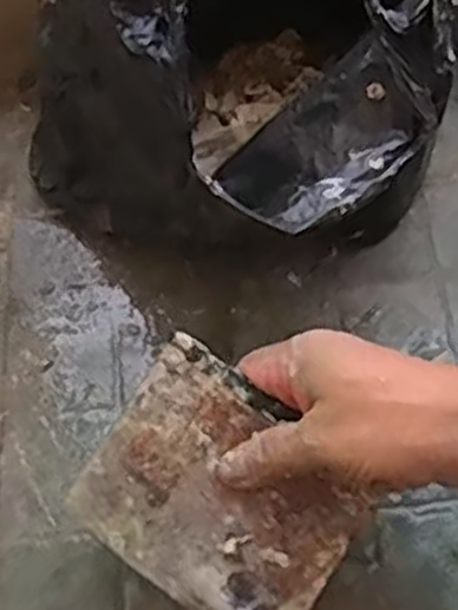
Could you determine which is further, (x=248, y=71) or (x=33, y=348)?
(x=248, y=71)

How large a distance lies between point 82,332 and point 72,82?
0.154 meters

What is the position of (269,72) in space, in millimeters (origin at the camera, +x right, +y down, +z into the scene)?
(27, -155, 581)

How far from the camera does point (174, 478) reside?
1.382ft

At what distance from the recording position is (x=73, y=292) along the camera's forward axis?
21.42 inches

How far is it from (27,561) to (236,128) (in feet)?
0.875

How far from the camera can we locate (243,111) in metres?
0.558

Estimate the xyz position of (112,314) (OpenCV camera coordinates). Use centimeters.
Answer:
(-7.0, 0.5, 53.8)

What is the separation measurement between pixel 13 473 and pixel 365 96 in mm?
276

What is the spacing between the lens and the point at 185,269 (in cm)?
53.8

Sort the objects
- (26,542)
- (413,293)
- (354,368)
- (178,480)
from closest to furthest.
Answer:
(354,368), (178,480), (26,542), (413,293)

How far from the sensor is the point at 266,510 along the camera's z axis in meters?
0.413

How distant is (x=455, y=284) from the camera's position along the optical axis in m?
0.544

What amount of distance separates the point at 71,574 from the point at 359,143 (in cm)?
26.5

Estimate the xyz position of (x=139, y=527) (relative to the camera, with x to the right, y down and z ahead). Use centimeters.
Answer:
(-4.1, 10.0, 42.2)

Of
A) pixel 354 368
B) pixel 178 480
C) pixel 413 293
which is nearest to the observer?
pixel 354 368

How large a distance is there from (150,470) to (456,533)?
171 mm

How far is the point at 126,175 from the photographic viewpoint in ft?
1.575

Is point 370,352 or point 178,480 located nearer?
point 370,352

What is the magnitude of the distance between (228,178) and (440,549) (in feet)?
0.735

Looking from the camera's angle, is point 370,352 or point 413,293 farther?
point 413,293

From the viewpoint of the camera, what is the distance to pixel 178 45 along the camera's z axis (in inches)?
14.74

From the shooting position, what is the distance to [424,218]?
0.562m
